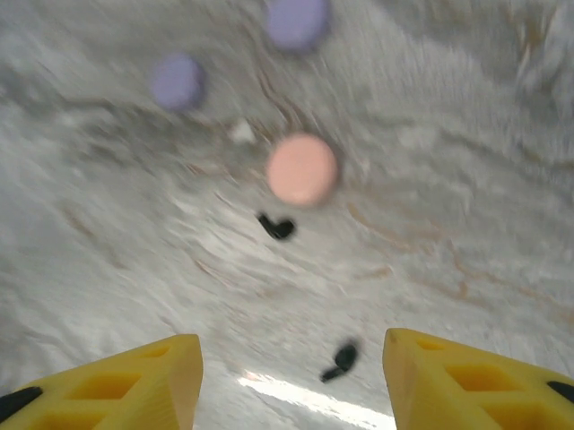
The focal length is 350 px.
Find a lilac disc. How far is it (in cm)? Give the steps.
Location: (298, 22)
Edge pixels: (266, 26), (327, 26)
Size in the image = 327 - 266 = 61 px
True size: about 4.6 cm
Depth = focal length * true size / size in the image = 350 * 4.6 / 61 = 26.4 cm
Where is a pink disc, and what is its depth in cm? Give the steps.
Location: (301, 166)
Edge pixels: (301, 134), (301, 205)
Size in the image = 205 - 134 = 71 px
True size: about 4.8 cm
Depth = focal length * true size / size in the image = 350 * 4.8 / 71 = 23.7 cm
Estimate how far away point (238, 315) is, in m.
0.26
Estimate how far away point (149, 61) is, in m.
0.34
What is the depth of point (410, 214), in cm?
22.0
